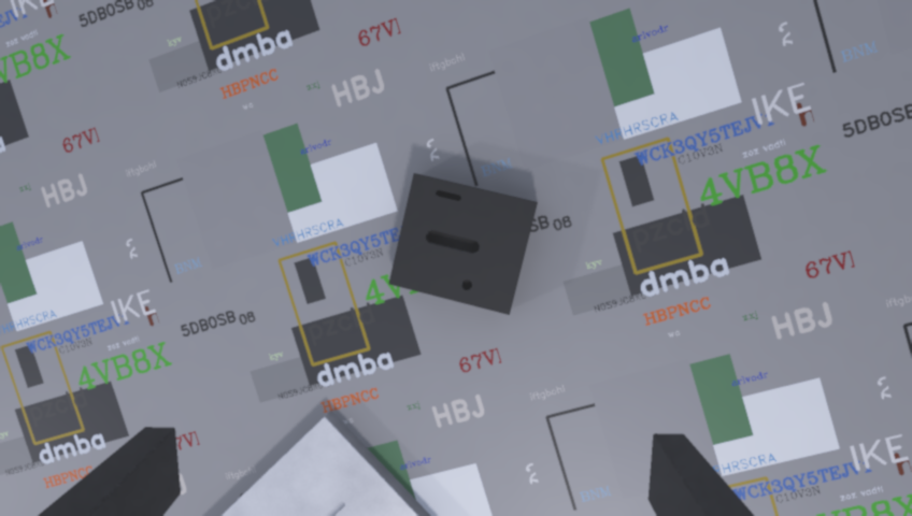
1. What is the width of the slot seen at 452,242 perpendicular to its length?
9 millimeters.
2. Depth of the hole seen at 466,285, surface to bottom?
6 millimeters.
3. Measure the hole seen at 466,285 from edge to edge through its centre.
7 millimeters.
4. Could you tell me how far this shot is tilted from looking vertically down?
8°.
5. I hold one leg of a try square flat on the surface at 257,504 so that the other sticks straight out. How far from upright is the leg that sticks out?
0°.
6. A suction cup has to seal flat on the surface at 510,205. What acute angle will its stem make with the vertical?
0°.
